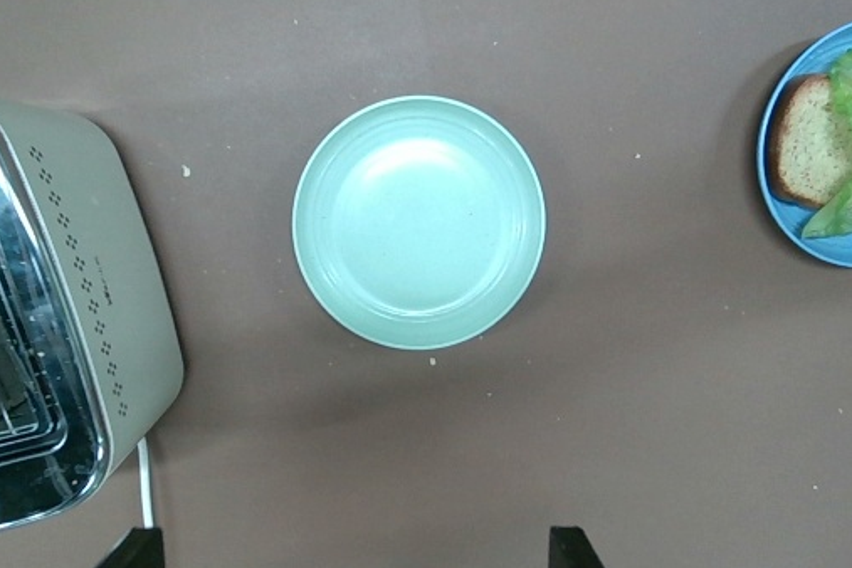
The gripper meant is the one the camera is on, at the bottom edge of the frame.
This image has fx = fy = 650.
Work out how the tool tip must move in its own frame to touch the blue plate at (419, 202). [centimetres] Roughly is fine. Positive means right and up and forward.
[3, 10, 37]

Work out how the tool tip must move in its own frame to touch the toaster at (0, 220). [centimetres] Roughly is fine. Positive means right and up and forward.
[-20, 9, 18]

